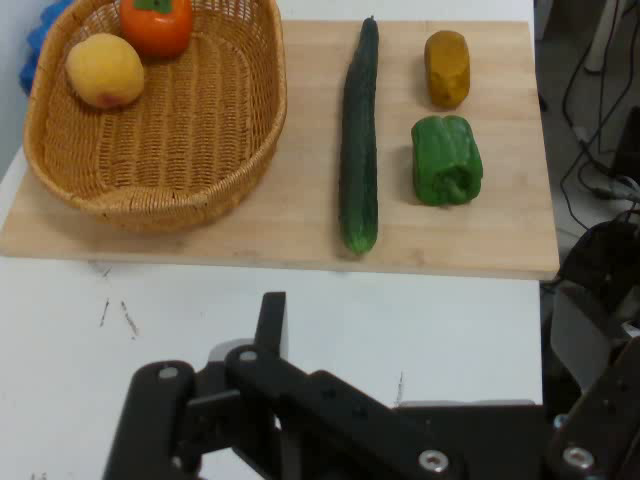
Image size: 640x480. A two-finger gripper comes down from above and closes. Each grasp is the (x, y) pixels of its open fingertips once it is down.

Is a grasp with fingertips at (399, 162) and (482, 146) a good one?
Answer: Yes

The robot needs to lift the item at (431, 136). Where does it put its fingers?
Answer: [[402, 163], [484, 156]]

